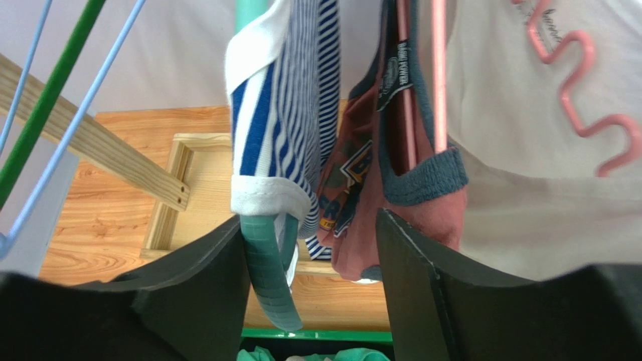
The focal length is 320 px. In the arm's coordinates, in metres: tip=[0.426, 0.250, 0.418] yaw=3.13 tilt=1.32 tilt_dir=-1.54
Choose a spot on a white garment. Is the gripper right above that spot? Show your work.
White garment: pixel (553, 217)
Going straight down, the gripper lands at: (315, 216)
Gap right in the picture ≈ 0.135 m
Gap up in the picture ≈ 0.015 m
Picture right, in the arm's axes = (cos(yaw), sin(yaw)) = (cos(3.13), sin(3.13)) = (-1.000, 0.012)
Picture up, in the arm's axes = (-sin(yaw), cos(yaw)) = (-0.012, -1.000)
Move = gap right × picture right + gap up × picture up = 0.135 × (-1.000, 0.012) + 0.015 × (-0.012, -1.000) = (-0.135, -0.013) m
Goal = tip + move = (0.426, 0.250) + (-0.135, -0.013) = (0.291, 0.237) m
Length of the move = √((-0.135)² + (-0.013)²) = 0.136 m
Lined up (within 0.02 m)? 0.136 ≥ 0.02, so no
